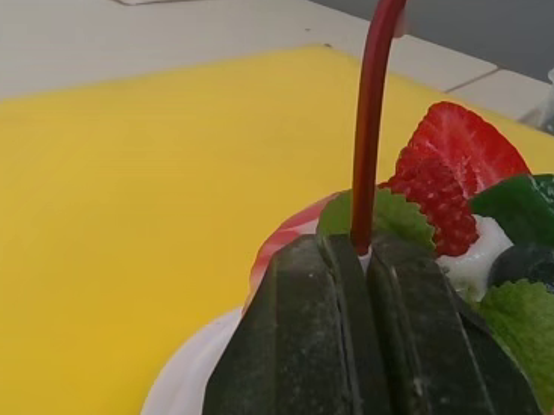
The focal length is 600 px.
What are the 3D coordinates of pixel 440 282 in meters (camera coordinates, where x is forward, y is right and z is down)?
(0.076, 0.021, 0.010)

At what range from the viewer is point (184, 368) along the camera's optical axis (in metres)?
0.161

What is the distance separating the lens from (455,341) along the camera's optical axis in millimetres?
65

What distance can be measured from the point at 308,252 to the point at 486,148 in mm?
67

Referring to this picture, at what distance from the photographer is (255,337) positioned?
0.064 m

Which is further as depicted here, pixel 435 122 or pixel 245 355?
pixel 435 122

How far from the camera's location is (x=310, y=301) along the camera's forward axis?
0.068 metres

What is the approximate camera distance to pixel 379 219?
0.102 m

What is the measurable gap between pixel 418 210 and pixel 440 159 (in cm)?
2.6

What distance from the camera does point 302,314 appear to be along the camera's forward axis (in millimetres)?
66

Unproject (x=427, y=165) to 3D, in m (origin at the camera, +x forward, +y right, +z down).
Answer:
(0.115, 0.029, -0.008)

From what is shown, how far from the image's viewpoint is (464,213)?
0.349ft

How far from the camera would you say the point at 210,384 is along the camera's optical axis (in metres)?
0.063

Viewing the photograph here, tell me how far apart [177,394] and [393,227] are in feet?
0.268

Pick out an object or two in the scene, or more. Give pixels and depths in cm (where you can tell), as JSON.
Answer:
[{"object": "cake", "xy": [518, 293], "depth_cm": 9.3}, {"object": "candle", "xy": [382, 68]}]

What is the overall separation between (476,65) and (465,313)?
0.594m
